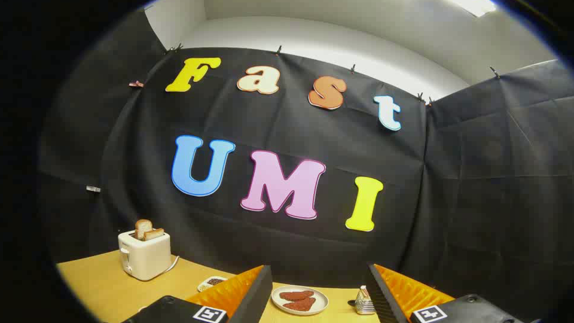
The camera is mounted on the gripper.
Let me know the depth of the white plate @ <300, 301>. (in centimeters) Looks like 48.5 cm.
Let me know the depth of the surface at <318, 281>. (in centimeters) Looks like 74.5 cm.
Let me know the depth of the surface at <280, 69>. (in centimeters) Looks like 103.1 cm.
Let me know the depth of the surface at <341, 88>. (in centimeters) Looks like 102.6 cm.
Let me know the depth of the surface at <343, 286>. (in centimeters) Looks like 73.9 cm.
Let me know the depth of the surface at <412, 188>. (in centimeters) Looks like 88.0 cm.
